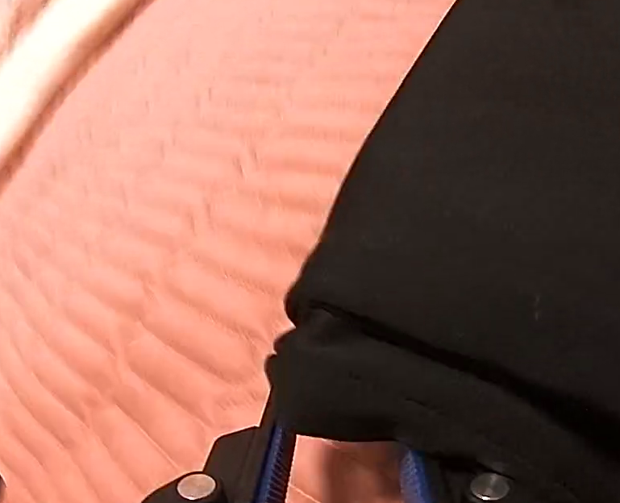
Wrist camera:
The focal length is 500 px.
The estimated depth of the spot at pixel (337, 329) from the camera is 10.6 centimetres.
Relative to the camera, the spot at pixel (469, 465) sits at a depth of 8.0 centimetres.
Of the spot at pixel (358, 339) and the spot at pixel (565, 450), the more remote from the camera is the spot at pixel (358, 339).
Of the spot at pixel (314, 301) and the spot at pixel (489, 386), the one in front from the camera's view is the spot at pixel (489, 386).
